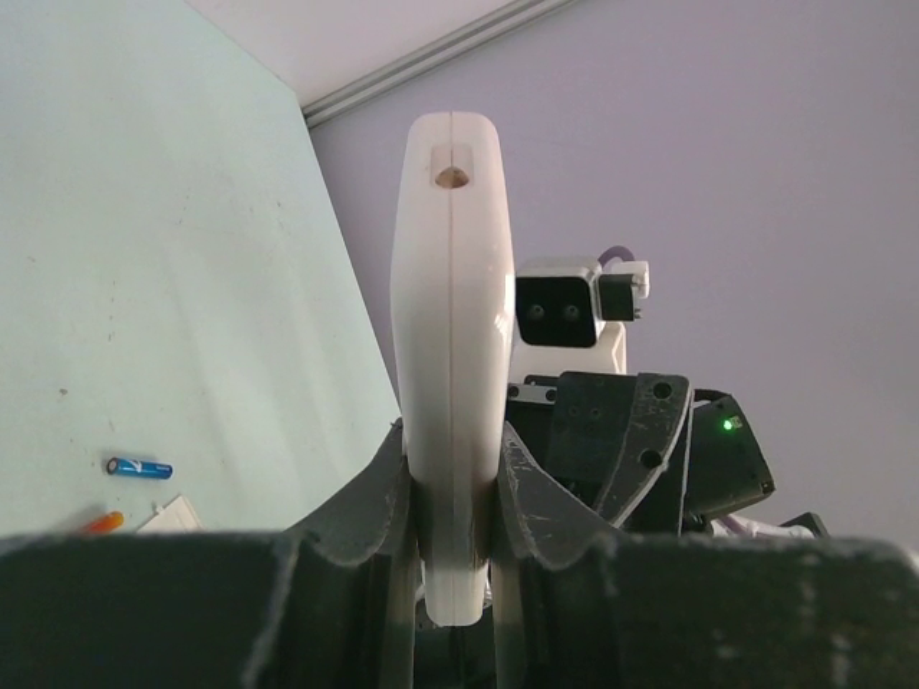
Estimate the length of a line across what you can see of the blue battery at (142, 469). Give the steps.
Actual size ~ 4.1 cm
Edge pixels: (106, 465), (170, 472)
Size in the image = sqrt((170 - 106)**2 + (472 - 465)**2) = 64 px
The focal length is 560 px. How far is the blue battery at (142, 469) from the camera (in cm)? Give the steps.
Distance = focal length * actual size / size in the image = 560 * 4.1 / 64 = 35.9 cm
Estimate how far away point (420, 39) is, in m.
0.84
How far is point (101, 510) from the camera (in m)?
0.34
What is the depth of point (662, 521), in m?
0.22
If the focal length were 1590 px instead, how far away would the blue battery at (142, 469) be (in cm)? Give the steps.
Distance = focal length * actual size / size in the image = 1590 * 4.1 / 64 = 101.9 cm
